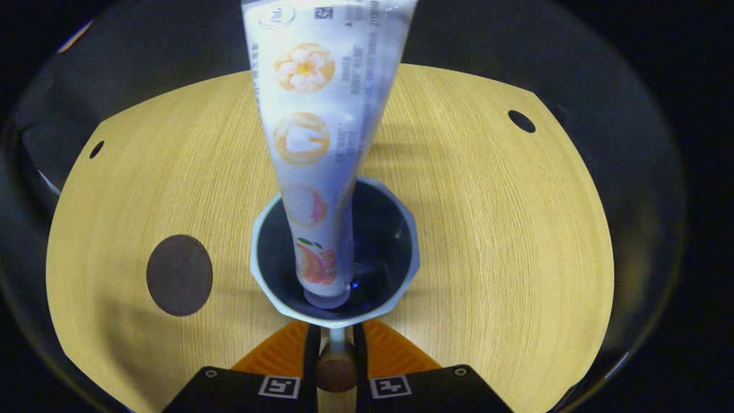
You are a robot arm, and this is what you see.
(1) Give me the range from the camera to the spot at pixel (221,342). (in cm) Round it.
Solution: Roughly 14 cm.
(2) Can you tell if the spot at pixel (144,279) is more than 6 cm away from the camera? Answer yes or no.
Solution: Yes
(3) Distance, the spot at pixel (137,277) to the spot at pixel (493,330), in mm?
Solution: Just about 381 mm.
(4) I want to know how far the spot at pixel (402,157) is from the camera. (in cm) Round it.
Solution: Its depth is about 24 cm.
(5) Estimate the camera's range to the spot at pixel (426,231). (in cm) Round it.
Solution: It's 21 cm away.
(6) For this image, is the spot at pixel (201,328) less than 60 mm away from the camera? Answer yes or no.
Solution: No
